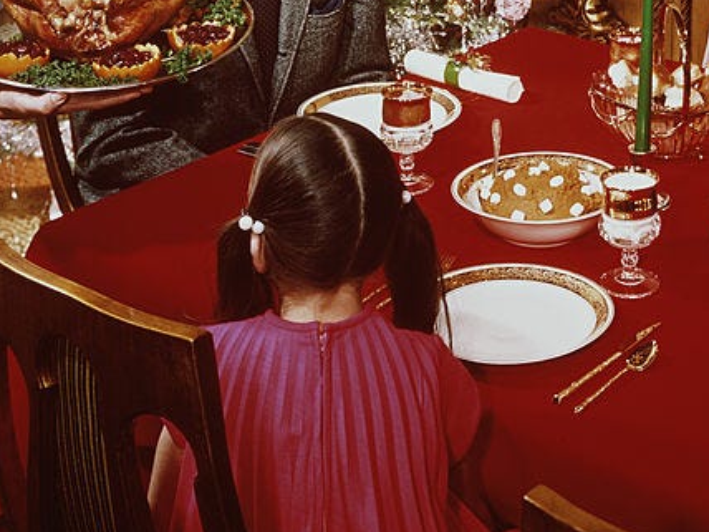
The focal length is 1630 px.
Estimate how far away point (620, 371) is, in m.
1.920
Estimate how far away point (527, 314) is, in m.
2.023
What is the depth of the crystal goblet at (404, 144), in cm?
242.4
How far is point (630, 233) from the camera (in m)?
2.078
